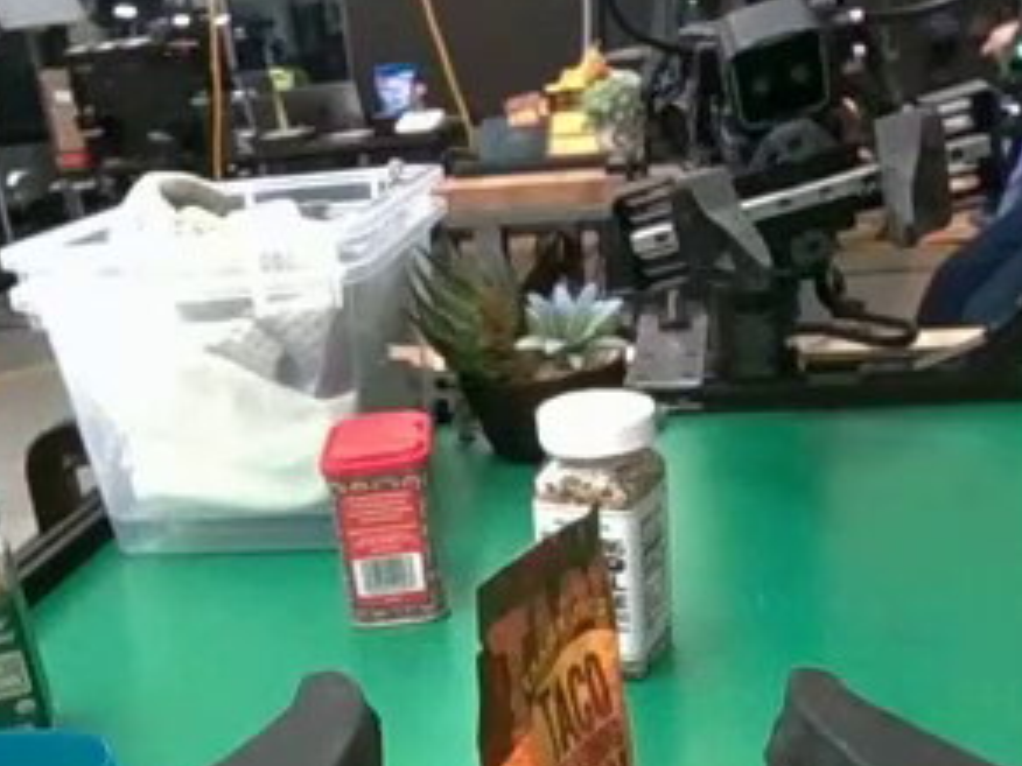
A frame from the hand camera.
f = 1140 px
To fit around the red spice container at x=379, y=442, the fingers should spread 1.6 in.
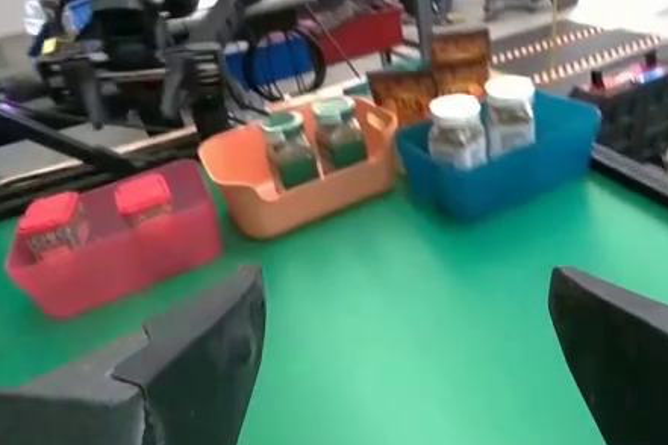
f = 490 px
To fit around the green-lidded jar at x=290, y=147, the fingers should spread 1.6 in.
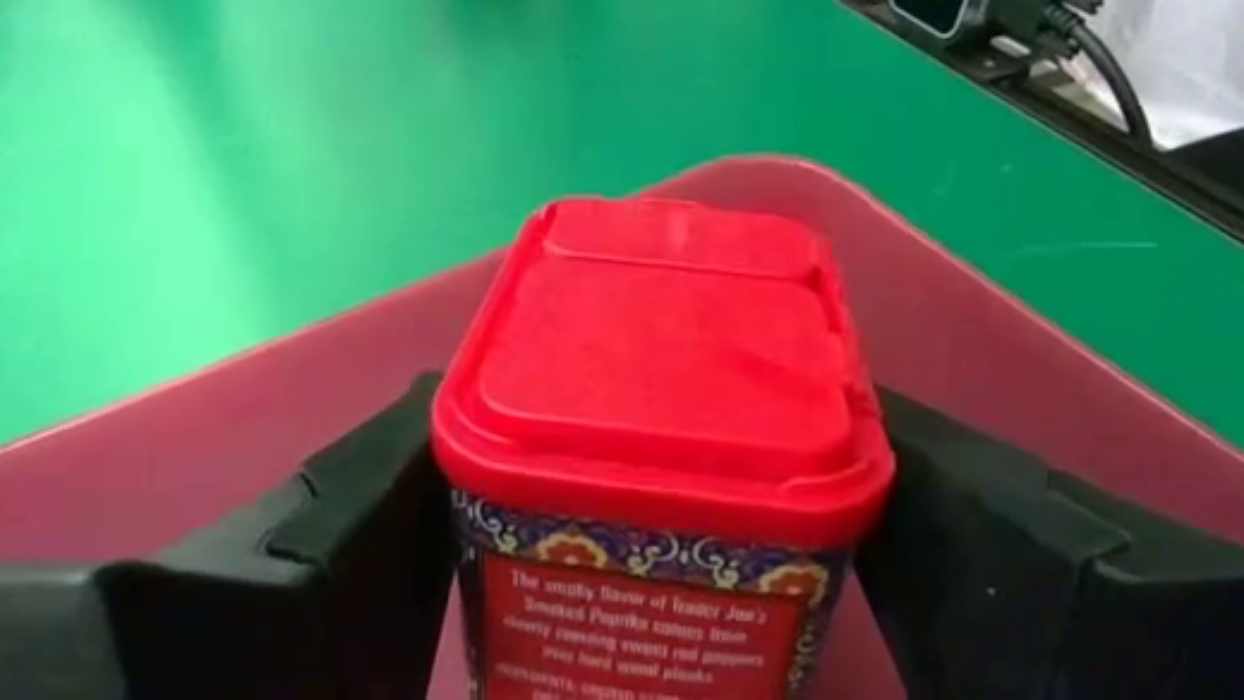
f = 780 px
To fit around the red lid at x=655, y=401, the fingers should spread 1.7 in.
